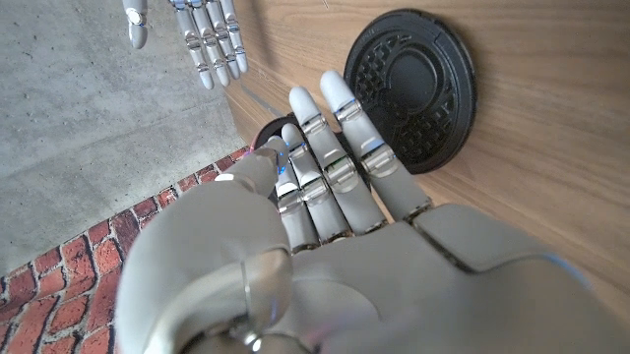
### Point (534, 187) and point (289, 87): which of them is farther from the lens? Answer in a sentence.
It would be point (289, 87).

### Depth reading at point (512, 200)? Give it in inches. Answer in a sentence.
The camera is 7.0 inches from point (512, 200).

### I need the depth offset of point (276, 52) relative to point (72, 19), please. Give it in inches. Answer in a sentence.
Depth difference is -5.9 inches.

